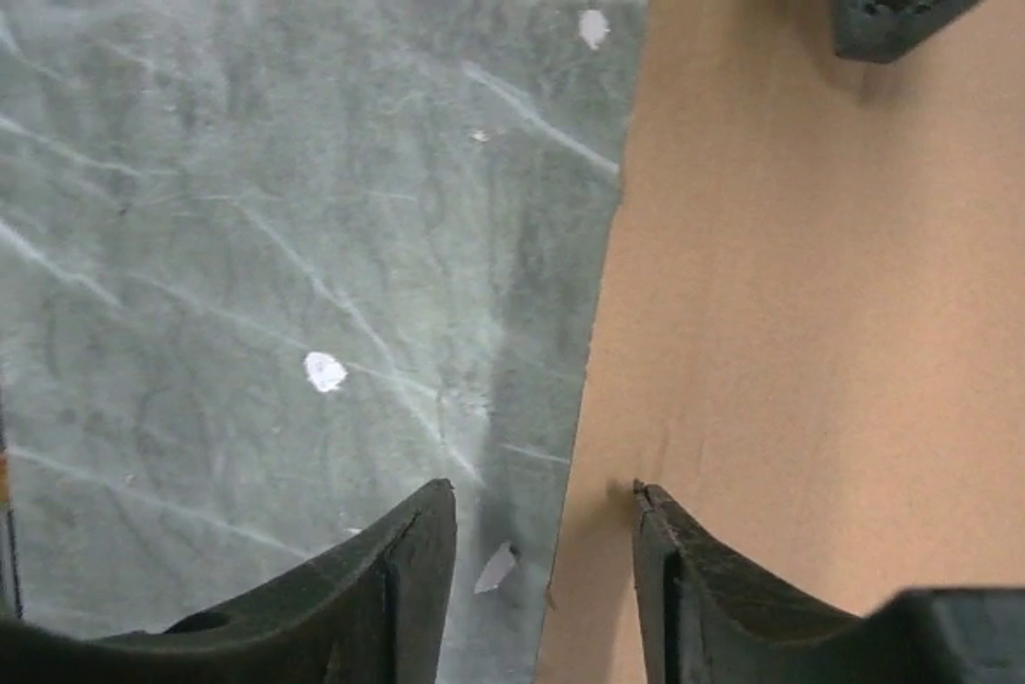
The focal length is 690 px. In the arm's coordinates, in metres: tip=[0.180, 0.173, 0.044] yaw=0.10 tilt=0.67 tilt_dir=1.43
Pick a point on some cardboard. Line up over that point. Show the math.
Cardboard: at (837, 312)
Where the gripper would land: (532, 442)
Offset right in the picture ≈ 0.069 m
Offset up in the picture ≈ 0.036 m
Picture right, in the arm's axes = (cos(yaw), sin(yaw)) = (cos(0.10), sin(0.10)) = (0.995, 0.100)
Picture up, in the arm's axes = (-sin(yaw), cos(yaw)) = (-0.100, 0.995)
Move = offset right × picture right + offset up × picture up = 0.069 × (0.995, 0.100) + 0.036 × (-0.100, 0.995) = (0.065, 0.043) m
New position = tip + move = (0.180, 0.173) + (0.065, 0.043) = (0.245, 0.216) m
Distance to move = √(0.065² + 0.043²) = 0.078 m
Lined up before moving (within 0.02 m)? 0.078 ≥ 0.02, so no
